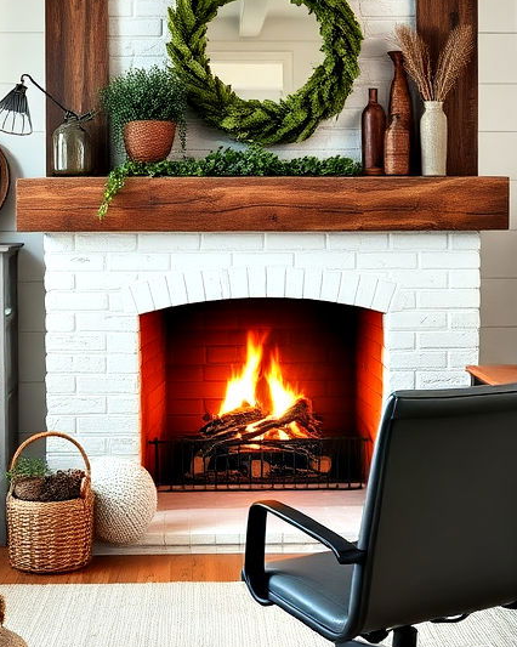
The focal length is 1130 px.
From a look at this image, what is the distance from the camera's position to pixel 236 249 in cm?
445

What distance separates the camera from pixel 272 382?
5139mm

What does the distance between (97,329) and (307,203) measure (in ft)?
3.18

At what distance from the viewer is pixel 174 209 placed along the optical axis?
4.33 m

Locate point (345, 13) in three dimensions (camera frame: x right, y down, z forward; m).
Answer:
(0.34, -1.22, 4.44)

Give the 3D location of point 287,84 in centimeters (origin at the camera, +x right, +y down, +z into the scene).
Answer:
(11, -96, 452)

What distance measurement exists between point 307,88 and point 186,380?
149 cm

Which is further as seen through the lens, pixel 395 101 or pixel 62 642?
pixel 395 101

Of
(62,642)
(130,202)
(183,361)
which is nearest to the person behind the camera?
(62,642)

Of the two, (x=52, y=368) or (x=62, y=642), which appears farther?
(x=52, y=368)

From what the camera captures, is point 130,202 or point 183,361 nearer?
point 130,202

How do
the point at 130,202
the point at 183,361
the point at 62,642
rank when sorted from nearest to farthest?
the point at 62,642
the point at 130,202
the point at 183,361

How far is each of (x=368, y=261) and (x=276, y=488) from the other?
111 cm

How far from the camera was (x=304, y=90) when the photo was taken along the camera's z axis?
4475 mm

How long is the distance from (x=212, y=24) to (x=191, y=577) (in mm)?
2147

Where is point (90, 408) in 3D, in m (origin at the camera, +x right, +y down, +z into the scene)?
(-0.67, 0.34, 4.51)

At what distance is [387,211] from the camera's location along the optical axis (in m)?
4.37

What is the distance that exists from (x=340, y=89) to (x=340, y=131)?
198mm

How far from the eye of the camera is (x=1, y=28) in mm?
4690

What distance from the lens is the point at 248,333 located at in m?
5.13

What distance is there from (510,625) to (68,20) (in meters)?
2.82

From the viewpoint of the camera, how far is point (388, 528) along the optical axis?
2.50 metres

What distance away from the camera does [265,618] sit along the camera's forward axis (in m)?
3.67
